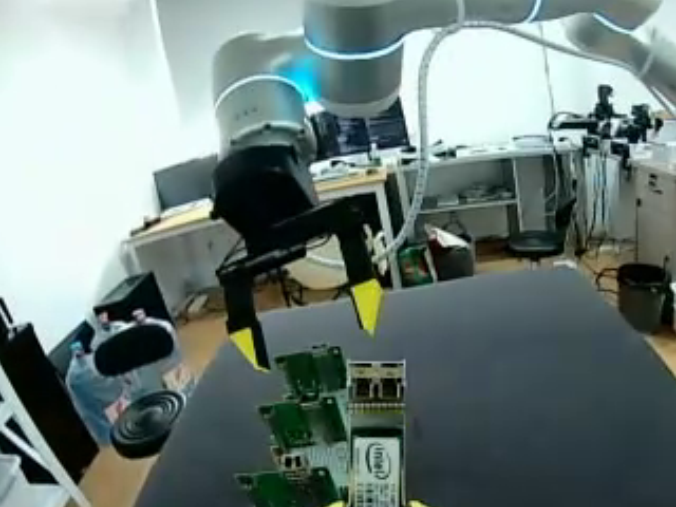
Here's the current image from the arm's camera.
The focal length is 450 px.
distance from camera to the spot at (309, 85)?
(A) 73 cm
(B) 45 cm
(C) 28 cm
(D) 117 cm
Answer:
(B)
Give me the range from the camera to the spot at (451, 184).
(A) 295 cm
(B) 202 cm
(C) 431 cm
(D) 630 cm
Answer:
(A)
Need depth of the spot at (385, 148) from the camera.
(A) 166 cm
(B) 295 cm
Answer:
(B)
